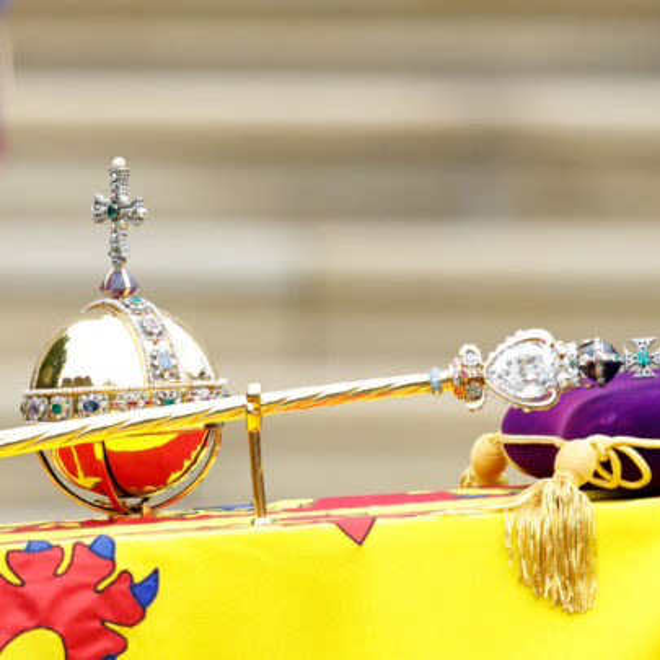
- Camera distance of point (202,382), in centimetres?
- It's roughly 165.2 centimetres from the lens.
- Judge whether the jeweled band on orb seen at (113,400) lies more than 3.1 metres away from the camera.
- No.
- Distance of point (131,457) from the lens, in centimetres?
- It's roughly 162.4 centimetres from the lens.
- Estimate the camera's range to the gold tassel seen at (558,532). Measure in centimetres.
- 151.8 centimetres from the camera.
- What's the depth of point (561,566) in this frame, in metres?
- Looks like 1.522 metres.
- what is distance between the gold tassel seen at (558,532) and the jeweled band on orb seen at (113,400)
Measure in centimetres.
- They're about 37.5 centimetres apart.
